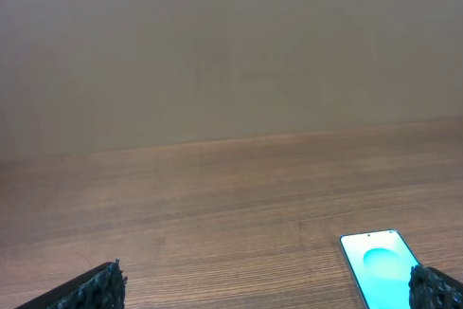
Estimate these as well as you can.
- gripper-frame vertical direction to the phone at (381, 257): down
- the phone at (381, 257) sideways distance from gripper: right: 11.2 cm
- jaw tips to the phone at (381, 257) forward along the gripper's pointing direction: 17.4 cm
